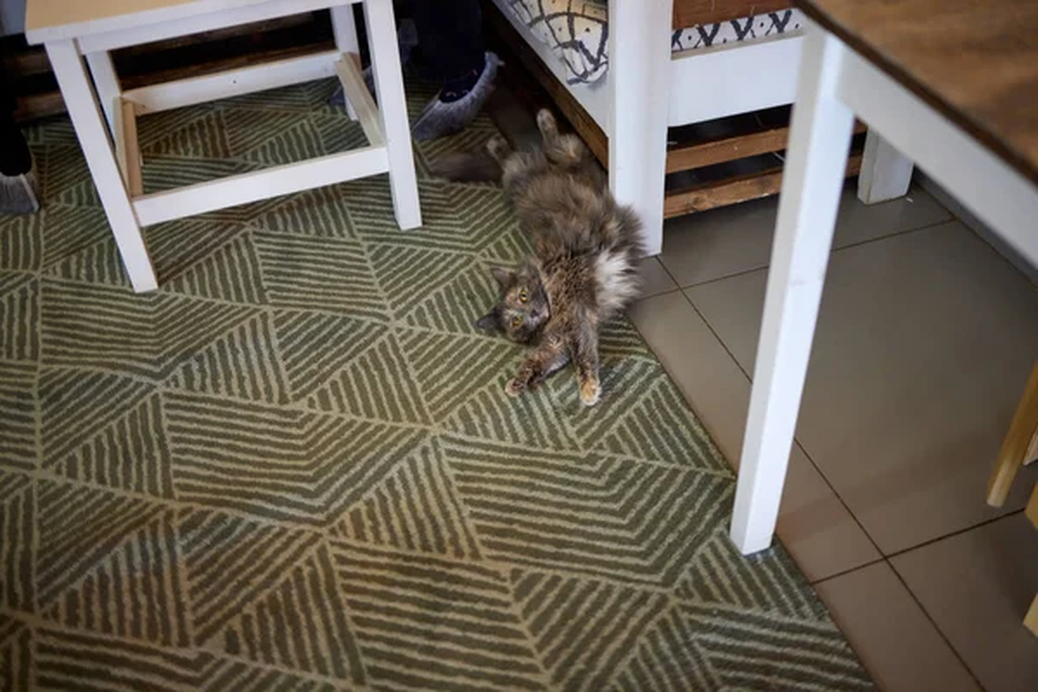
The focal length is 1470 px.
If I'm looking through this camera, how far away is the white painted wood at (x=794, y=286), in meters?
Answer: 1.75 m from the camera.
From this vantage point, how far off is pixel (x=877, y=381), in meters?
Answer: Somewhere near 2.24 m.
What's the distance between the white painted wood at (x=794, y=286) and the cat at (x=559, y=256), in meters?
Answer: 0.63 m or so.
